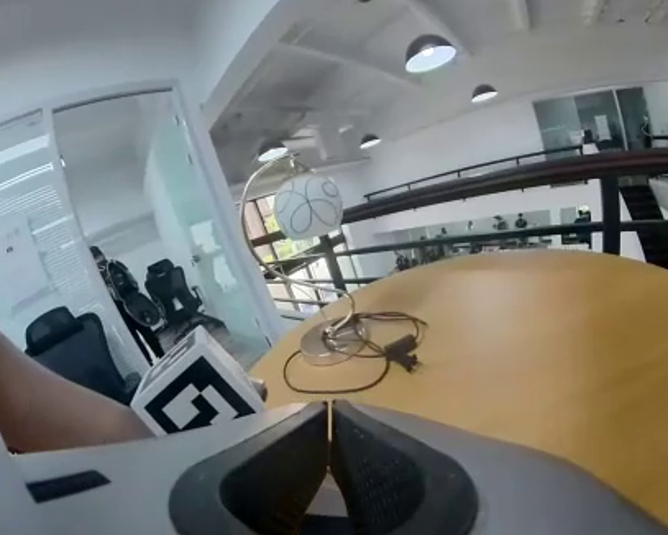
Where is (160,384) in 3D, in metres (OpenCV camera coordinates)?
(-0.105, 0.070, 0.122)

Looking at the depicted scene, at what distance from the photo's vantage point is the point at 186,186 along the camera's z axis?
184.7 centimetres

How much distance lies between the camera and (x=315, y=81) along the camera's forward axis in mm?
3918

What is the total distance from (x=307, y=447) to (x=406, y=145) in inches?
263.07

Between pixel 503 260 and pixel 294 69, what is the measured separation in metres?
4.385

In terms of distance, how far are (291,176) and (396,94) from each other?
231.96 inches

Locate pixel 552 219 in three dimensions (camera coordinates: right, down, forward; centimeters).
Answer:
(462.6, -108.2, 428.8)

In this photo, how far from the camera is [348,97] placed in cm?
453.1

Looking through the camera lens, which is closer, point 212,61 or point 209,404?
point 209,404

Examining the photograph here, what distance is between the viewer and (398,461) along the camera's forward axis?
0.061 m

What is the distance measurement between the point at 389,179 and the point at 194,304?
17.573 feet

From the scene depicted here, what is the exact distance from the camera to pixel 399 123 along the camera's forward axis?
538.5 cm

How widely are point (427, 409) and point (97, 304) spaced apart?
1704mm

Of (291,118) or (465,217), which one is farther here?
(465,217)

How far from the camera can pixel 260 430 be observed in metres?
0.074

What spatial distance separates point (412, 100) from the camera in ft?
16.336

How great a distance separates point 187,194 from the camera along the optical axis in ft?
6.208

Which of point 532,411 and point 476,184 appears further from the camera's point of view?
point 476,184

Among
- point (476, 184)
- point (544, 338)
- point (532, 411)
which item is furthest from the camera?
point (476, 184)

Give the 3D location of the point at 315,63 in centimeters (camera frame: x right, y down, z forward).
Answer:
(-27.4, -333.7, 343.3)

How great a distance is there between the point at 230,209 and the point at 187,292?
5.927 feet

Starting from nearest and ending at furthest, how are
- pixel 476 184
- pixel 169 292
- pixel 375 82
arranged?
pixel 476 184 < pixel 169 292 < pixel 375 82

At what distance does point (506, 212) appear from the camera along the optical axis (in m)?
4.786
